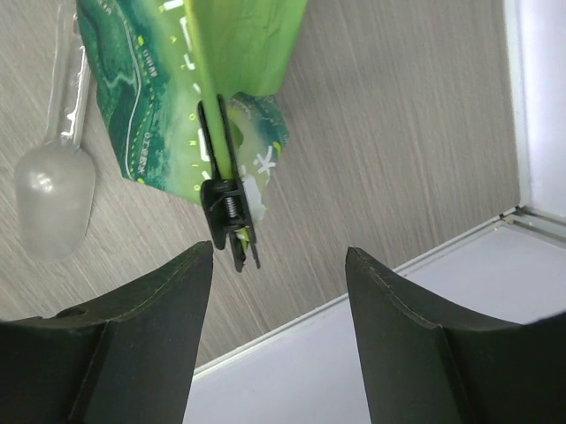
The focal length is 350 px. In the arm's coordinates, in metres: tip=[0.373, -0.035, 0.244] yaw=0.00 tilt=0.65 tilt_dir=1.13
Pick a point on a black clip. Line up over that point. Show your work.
Black clip: pixel (223, 196)
Going straight down, the gripper lands at: (258, 227)
Gap right in the image: about -0.018 m
Gap up in the image: about 0.019 m
Image right, in the arm's axes = (cos(yaw), sin(yaw)) = (cos(0.00), sin(0.00)) = (1.000, 0.000)
Image up, in the arm's axes = (-sin(yaw), cos(yaw)) = (0.000, 1.000)
Move = gap right * image right + gap up * image up = -0.018 * (1.000, 0.000) + 0.019 * (0.000, 1.000) = (-0.018, 0.019) m
Goal = tip + move = (0.373, -0.035) + (-0.018, 0.019) = (0.355, -0.016) m
Distance to move = sqrt((-0.018)^2 + 0.019^2) = 0.026 m
Lined up before moving (within 0.02 m)? 0.026 >= 0.02, so no
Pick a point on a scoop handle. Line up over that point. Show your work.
Scoop handle: pixel (72, 71)
Going straight down, the gripper lands at: (258, 227)
Gap right in the image: about -0.118 m
Gap up in the image: about 0.091 m
Image right, in the arm's axes = (cos(yaw), sin(yaw)) = (cos(0.00), sin(0.00)) = (1.000, 0.000)
Image up, in the arm's axes = (-sin(yaw), cos(yaw)) = (0.000, 1.000)
Move = gap right * image right + gap up * image up = -0.118 * (1.000, 0.000) + 0.091 * (0.000, 1.000) = (-0.118, 0.091) m
Goal = tip + move = (0.373, -0.035) + (-0.118, 0.091) = (0.255, 0.056) m
Distance to move = sqrt((-0.118)^2 + 0.091^2) = 0.149 m
Lined up before moving (within 0.02 m)? 0.149 >= 0.02, so no
